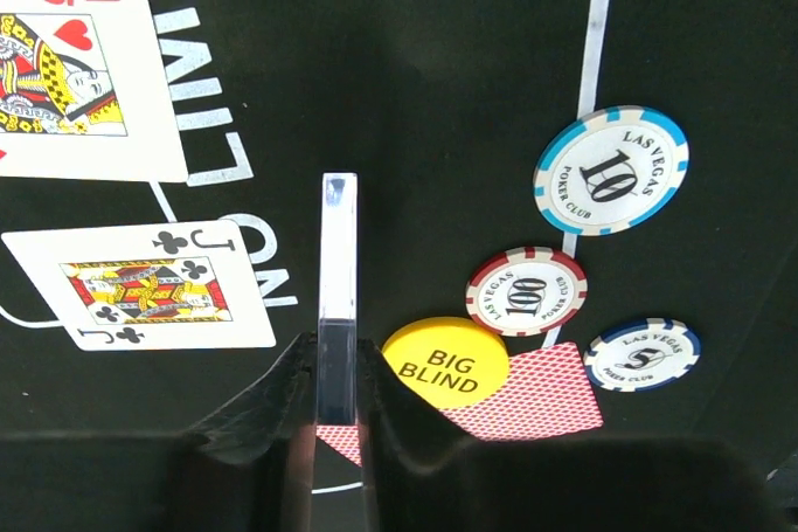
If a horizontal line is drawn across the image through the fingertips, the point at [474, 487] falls below it.
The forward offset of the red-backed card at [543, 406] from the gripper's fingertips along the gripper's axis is 0.7 in.
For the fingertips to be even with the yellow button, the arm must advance 0.9 in.
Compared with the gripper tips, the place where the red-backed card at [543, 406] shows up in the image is lower.
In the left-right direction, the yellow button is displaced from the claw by 1.6 in right.
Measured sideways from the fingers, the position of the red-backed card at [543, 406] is 3.5 in right.
